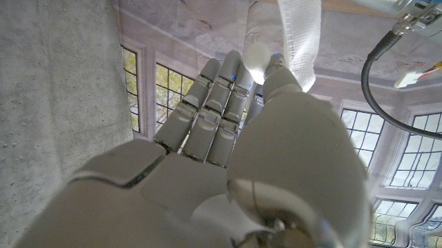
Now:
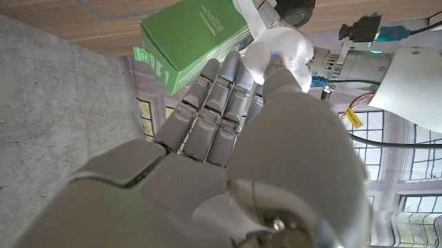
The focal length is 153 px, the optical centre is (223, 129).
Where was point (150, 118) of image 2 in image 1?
[135, 73]
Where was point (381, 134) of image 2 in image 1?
[377, 138]
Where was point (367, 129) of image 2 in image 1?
[366, 130]
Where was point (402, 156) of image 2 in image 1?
[389, 163]
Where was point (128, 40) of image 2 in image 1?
out of view
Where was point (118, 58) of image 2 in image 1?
out of view
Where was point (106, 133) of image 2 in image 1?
[76, 80]
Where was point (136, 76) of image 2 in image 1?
[123, 15]
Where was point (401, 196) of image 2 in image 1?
[377, 199]
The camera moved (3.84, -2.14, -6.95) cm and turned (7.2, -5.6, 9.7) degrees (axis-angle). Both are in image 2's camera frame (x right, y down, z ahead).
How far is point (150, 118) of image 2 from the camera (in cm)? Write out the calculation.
In image 1: (135, 73)
Lens distortion: small, but non-square pixels can throw off triangulation
Estimated depth: about 73.8 cm
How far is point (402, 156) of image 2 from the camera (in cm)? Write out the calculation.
In image 1: (389, 163)
Lens distortion: small
Corrected for the turn = (389, 163) rotated by (-7.2, 5.6, -9.7) degrees = (437, 155)
Disparity in x = 437 - 402 = 35 px
Pixels from centre = 437 - 223 = 214 px
Depth = (focal length * move right - pixels from centre * move ahead) / disparity = (153 * 3.84 - 214 * (-6.95)) / 35 = (587.52 - (-1487.3)) / 35 = 2074.82 / 35 = 59.3 cm
